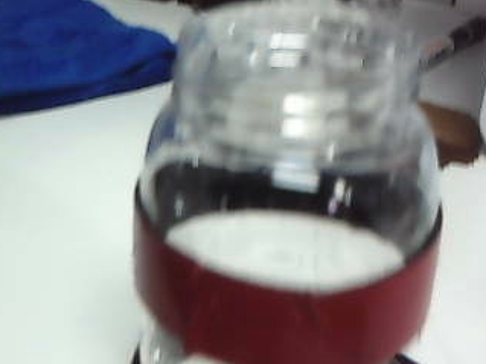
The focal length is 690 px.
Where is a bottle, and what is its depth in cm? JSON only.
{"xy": [290, 204], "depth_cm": 12.3}
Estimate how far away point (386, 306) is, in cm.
13.0
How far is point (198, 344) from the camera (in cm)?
13.7
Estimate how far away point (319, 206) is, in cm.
12.3
